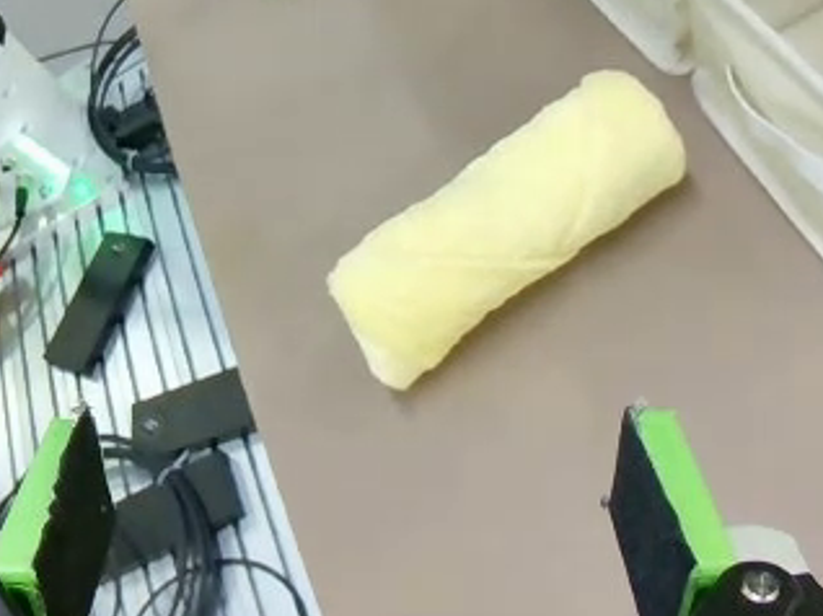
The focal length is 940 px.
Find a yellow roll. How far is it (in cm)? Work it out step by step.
Location: (508, 226)
Endpoints: (354, 336), (660, 106)
Apparent size = √((660 - 354)² + (336 - 106)²) = 383 px
Actual size ≈ 21.8 cm
Distance = focal length × actual size / apparent size = 940 × 21.8 / 383 = 53.5 cm
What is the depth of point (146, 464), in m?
0.756
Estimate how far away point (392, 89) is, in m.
0.707
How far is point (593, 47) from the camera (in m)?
0.648
